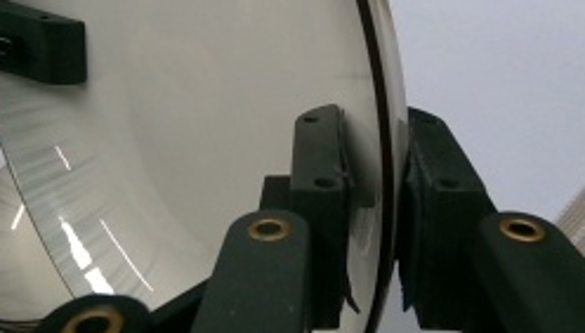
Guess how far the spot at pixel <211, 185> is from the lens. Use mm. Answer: About 167 millimetres.
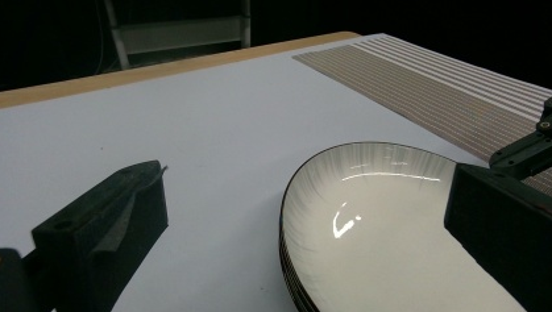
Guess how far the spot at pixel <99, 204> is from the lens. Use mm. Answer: About 66 millimetres.
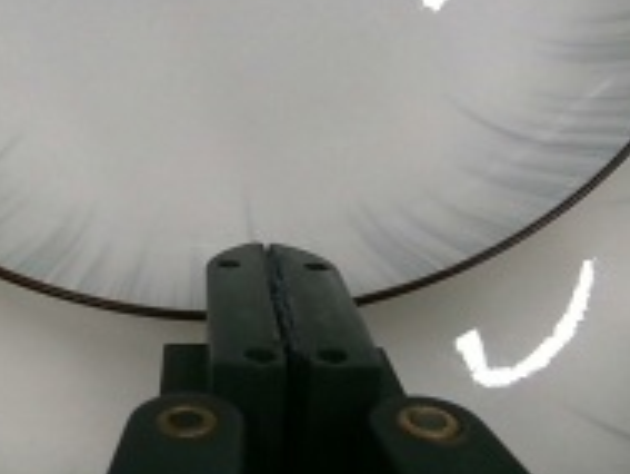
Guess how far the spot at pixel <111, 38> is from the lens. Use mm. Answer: About 163 millimetres.
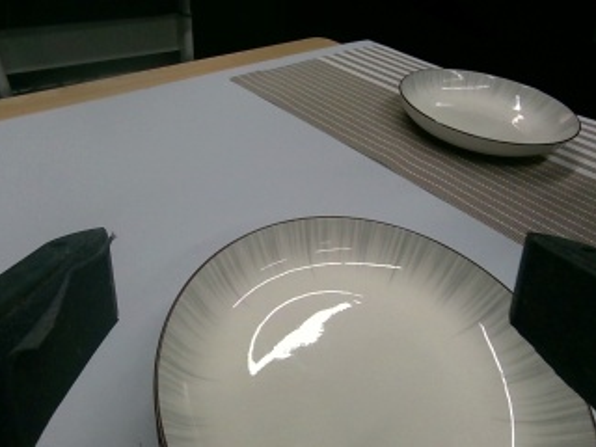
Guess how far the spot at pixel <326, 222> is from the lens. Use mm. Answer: About 242 millimetres.
